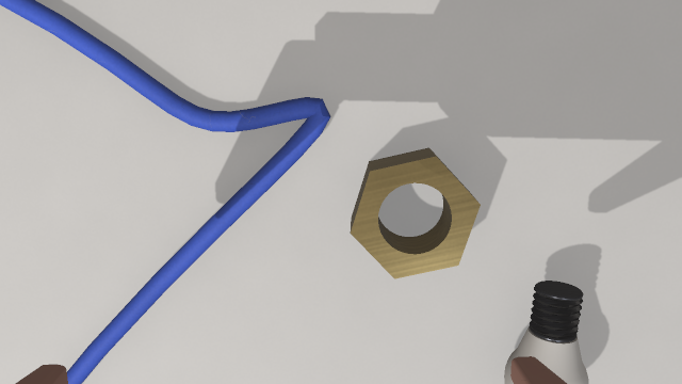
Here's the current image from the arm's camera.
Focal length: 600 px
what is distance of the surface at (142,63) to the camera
17.7 cm

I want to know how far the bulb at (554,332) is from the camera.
17.3 cm

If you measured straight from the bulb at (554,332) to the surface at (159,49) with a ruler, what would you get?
14.1 cm

